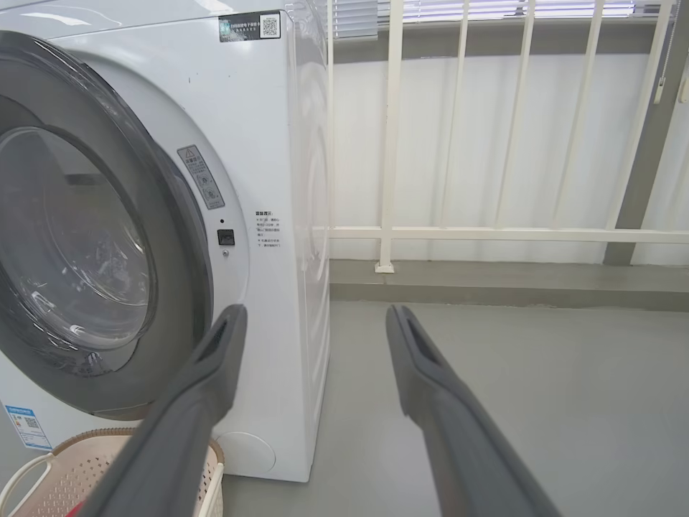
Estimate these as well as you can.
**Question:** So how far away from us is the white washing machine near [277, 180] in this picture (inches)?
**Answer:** 17 in.

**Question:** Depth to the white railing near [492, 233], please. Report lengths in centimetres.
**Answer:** 142 cm.

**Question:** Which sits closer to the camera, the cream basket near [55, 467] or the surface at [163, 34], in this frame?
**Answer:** The surface at [163, 34].

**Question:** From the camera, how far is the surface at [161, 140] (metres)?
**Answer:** 0.44 m.

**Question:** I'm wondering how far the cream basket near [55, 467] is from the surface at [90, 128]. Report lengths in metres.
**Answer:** 0.54 m.

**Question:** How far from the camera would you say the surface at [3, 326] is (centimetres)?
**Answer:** 49 cm.

